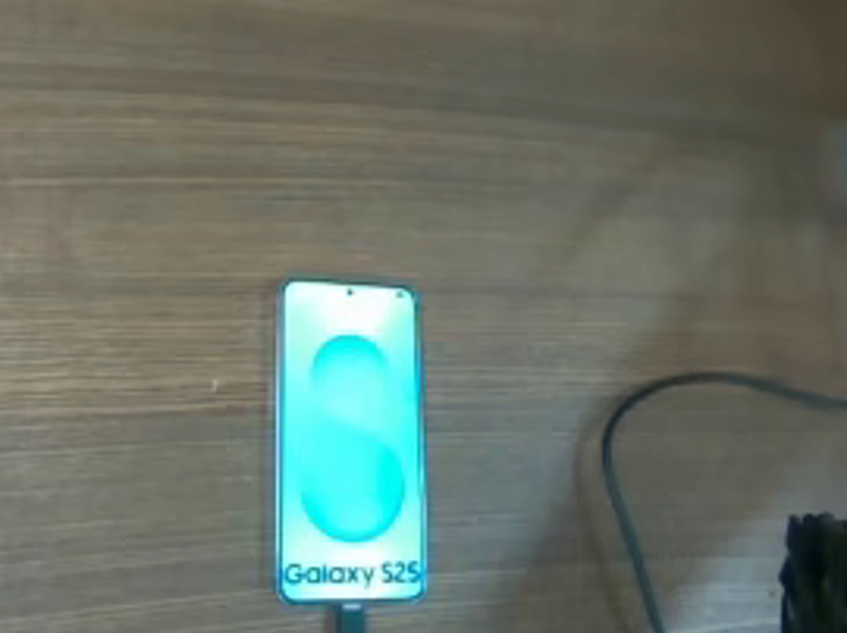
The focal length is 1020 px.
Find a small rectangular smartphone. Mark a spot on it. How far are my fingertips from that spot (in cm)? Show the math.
Where the fingertips would meet: pixel (318, 566), depth ≈ 9.5 cm
Small rectangular smartphone: pixel (349, 349), depth ≈ 48.6 cm
Forward = object depth - fingertip depth = 48.6 - 9.5 = 39.1 cm
Right of the fingertips ≈ 1.1 cm
Down from the fingertips ≈ 3.4 cm
Total distance = √(forward² + right² + down²) = √(39.1² + 1.1² + 3.4²) = 39.3 cm
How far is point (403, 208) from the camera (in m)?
0.526
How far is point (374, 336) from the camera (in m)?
0.492
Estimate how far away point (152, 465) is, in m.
0.445
